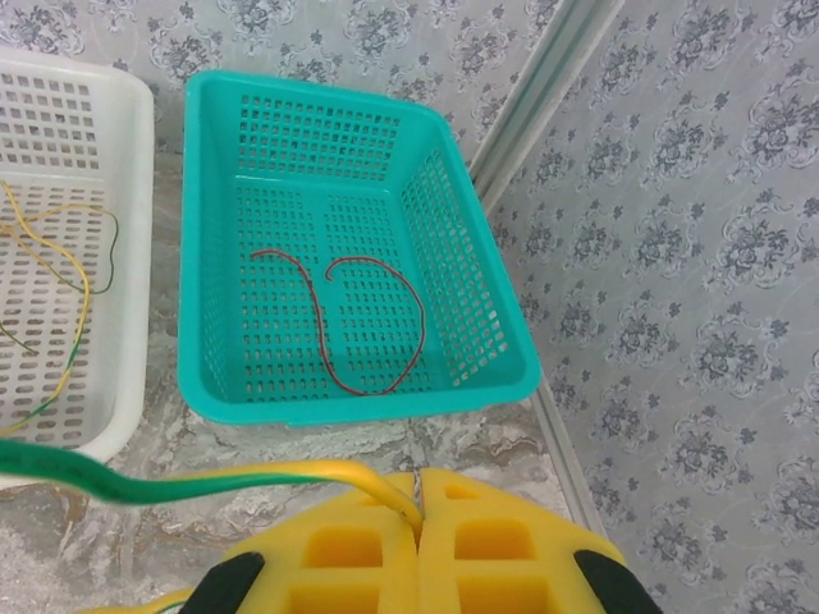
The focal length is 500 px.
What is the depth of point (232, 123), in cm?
49.2
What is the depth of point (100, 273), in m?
0.421
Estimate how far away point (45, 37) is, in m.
0.432
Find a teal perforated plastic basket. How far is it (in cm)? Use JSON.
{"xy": [461, 243], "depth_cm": 48.7}
